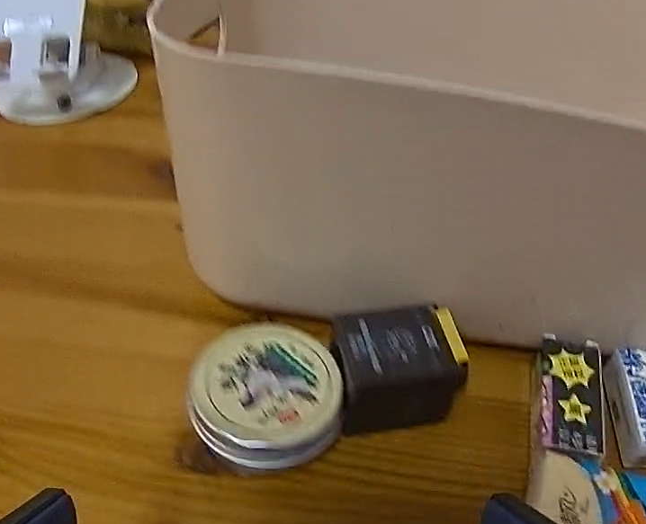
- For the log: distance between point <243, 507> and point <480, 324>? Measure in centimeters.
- 11.1 centimeters
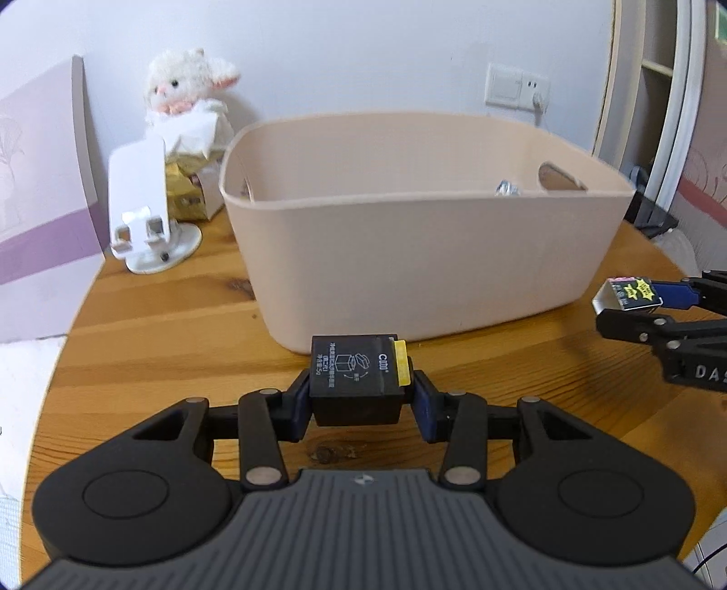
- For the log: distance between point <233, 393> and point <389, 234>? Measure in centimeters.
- 14.1 centimeters
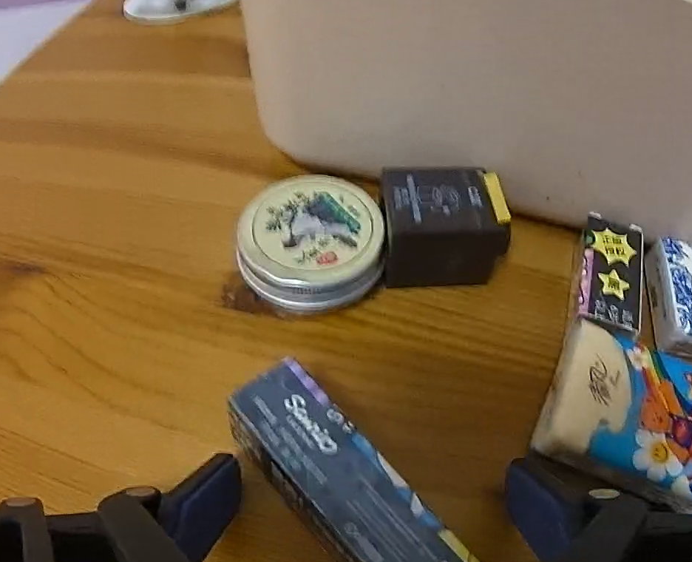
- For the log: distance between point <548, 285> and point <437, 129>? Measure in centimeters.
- 7.4 centimeters
